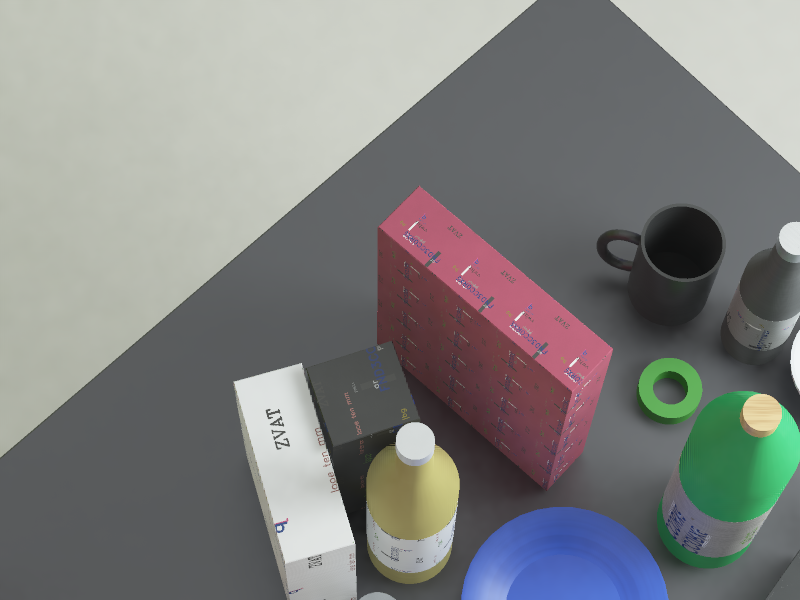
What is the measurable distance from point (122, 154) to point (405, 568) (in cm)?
124.6

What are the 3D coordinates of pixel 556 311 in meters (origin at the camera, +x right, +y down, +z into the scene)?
(0.124, 0.009, 1.767)

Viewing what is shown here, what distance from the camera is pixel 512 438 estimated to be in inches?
77.04

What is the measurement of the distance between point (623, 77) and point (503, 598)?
1.736 feet

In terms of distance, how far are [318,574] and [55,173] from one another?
1.31 metres

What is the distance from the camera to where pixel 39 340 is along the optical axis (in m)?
2.93

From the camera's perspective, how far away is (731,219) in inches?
82.66

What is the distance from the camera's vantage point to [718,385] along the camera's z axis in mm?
2040

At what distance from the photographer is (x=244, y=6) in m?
3.11

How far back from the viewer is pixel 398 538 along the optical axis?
1832mm

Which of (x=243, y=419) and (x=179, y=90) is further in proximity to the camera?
(x=179, y=90)

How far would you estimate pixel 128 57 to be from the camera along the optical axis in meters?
3.08

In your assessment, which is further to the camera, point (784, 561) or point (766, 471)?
point (784, 561)

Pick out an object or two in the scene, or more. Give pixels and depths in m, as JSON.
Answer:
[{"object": "bottle", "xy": [411, 506], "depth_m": 1.777}, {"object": "mug", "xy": [676, 254], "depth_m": 2.082}]

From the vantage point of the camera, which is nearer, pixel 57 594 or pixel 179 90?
pixel 57 594

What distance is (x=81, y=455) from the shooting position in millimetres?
2010

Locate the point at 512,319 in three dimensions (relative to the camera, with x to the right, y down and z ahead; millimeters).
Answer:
(89, 15, 1764)

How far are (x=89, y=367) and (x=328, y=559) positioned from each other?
117.8 centimetres
